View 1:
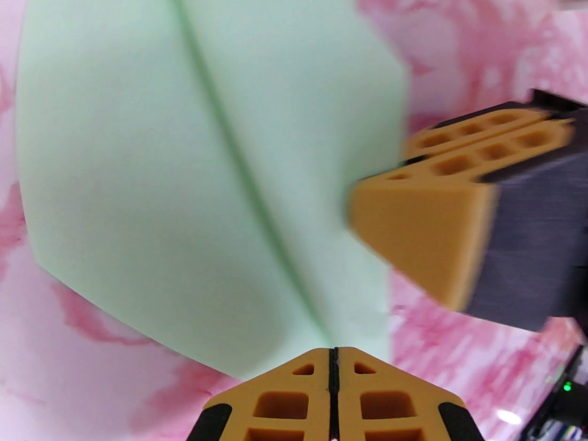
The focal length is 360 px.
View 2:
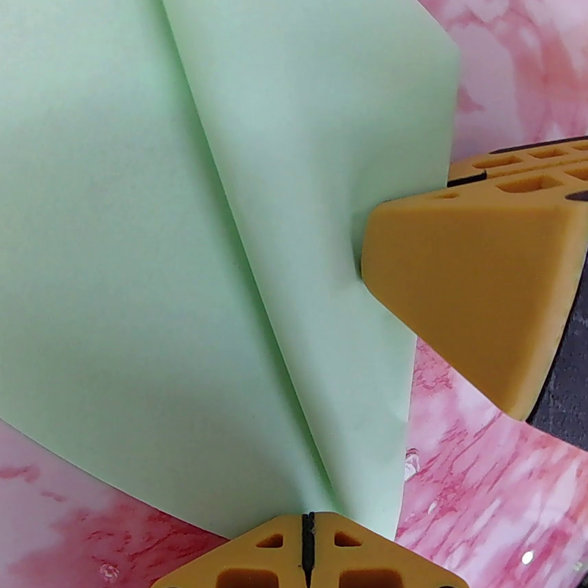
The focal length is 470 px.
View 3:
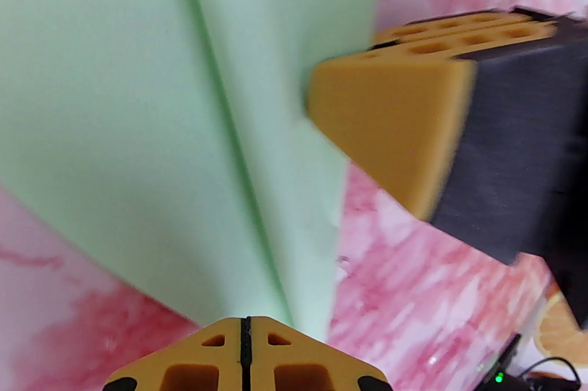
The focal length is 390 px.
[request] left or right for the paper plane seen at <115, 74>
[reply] Left.
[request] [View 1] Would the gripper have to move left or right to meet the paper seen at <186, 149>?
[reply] Left.
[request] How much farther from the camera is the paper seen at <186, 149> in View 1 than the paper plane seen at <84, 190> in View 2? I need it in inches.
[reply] 0.8 in.
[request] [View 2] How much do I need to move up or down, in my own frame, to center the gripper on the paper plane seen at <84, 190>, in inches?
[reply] 2.7 in up.
